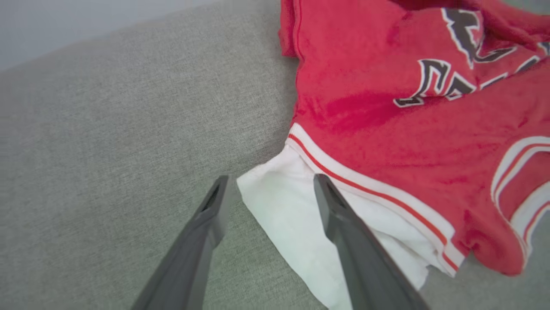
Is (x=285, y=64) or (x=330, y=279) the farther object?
(x=285, y=64)

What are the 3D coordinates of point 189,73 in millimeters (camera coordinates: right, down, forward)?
(-85, -76, 213)

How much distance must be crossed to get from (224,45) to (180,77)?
0.188ft

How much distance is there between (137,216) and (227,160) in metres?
0.085

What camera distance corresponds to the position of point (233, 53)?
222 millimetres

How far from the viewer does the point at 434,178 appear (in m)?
0.175

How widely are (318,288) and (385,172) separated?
104 millimetres

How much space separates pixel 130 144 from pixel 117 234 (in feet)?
0.251

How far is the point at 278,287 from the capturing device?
0.509ft

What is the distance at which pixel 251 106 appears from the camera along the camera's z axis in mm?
201

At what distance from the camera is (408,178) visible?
17.4 cm

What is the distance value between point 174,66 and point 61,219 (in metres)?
0.168

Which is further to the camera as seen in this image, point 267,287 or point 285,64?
point 285,64

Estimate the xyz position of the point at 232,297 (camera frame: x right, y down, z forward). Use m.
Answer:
(-0.030, 0.108, 0.153)

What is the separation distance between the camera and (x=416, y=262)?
0.518 feet

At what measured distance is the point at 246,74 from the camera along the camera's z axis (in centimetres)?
21.4

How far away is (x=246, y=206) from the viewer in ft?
0.563

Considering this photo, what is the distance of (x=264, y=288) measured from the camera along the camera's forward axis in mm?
155

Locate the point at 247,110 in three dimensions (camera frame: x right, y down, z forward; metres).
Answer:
(-0.024, -0.037, 0.200)

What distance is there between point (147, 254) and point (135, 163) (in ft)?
0.250
